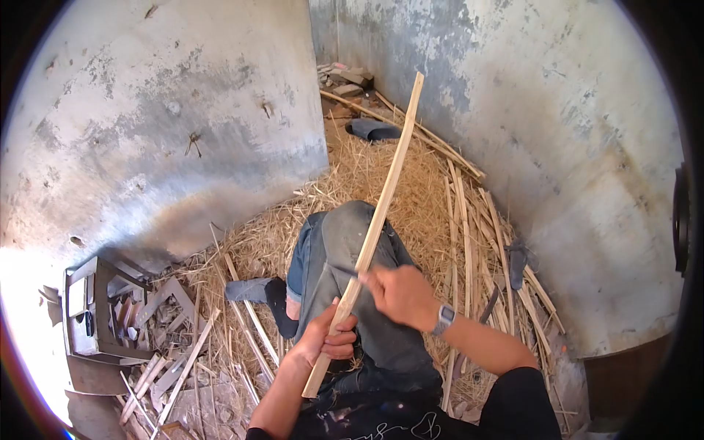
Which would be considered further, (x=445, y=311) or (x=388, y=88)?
(x=388, y=88)

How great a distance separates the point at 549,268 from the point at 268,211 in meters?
1.348

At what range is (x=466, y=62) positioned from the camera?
0.730 metres

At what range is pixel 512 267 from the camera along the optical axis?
778 millimetres

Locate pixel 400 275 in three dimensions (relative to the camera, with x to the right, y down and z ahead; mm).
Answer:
(89, 87, 346)

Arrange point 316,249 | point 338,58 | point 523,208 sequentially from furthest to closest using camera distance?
point 338,58 > point 523,208 > point 316,249

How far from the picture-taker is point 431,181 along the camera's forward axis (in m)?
0.973

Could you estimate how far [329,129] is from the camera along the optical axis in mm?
1309

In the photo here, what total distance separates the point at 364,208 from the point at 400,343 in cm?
27.2

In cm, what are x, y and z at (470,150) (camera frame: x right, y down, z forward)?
(63.5, -35.3, 97.5)

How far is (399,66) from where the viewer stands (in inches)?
44.98

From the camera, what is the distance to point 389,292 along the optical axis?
1.113ft

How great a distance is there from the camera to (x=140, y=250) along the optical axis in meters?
0.723

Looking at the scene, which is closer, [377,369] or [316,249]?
[377,369]

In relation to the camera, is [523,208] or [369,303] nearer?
[369,303]

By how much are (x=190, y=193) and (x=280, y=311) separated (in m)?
0.553

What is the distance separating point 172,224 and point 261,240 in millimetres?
411

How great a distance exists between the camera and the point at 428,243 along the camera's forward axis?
0.880 metres

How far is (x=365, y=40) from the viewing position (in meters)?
1.292

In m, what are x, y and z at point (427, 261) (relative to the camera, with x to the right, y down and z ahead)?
(0.333, 0.167, 0.864)

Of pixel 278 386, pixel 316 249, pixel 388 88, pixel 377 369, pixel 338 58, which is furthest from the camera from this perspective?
pixel 338 58

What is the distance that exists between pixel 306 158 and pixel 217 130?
376 millimetres

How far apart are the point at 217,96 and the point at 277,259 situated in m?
0.665
